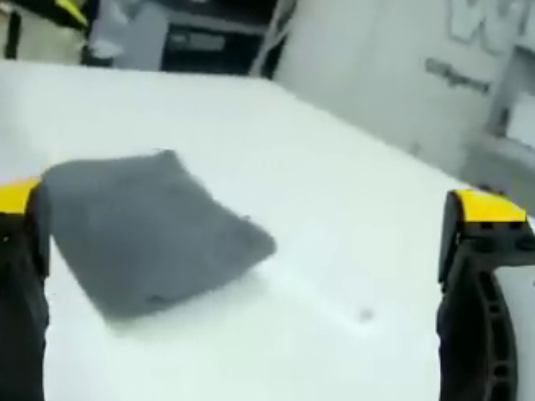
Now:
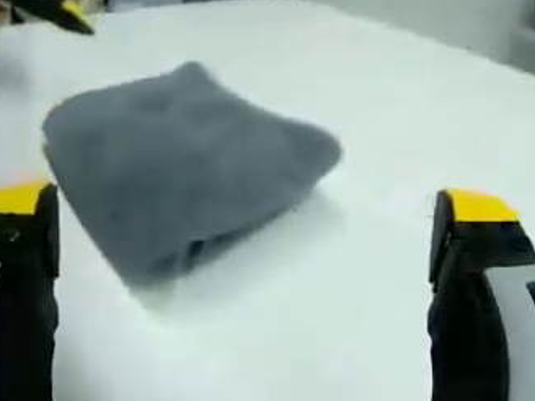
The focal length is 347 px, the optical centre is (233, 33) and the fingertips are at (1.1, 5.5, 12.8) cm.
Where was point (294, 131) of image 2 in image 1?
[239, 223]
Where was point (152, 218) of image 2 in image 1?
[125, 271]
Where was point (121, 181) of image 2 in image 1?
[104, 241]
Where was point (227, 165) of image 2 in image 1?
[184, 239]
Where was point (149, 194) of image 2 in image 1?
[122, 252]
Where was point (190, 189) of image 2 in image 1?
[155, 256]
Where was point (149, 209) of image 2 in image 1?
[121, 263]
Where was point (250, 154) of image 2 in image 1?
[203, 234]
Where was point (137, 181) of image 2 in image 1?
[117, 243]
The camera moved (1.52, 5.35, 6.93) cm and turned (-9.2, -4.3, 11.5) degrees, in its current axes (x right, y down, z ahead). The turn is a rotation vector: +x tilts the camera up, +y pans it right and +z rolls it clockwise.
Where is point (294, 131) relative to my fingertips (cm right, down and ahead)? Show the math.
In image 1: (239, 223)
Lens distortion: too large to triangulate
Depth ≈ 26.0 cm
Right of the camera ≈ 4.7 cm
Down from the camera ≈ 7.6 cm
Offset = (right, down, depth) - fingertips = (4.7, 7.6, 26.0) - (1.1, 5.5, 12.8) = (3.6, 2.1, 13.2) cm
Would the fingertips close on that exact spot? no
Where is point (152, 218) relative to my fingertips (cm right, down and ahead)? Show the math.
In image 1: (125, 271)
Lens distortion: too large to triangulate
Depth ≈ 18.3 cm
Right of the camera ≈ -4.9 cm
Down from the camera ≈ 11.1 cm
Offset = (right, down, depth) - fingertips = (-4.9, 11.1, 18.3) - (1.1, 5.5, 12.8) = (-6.0, 5.6, 5.5) cm
Would the fingertips close on that exact spot? no
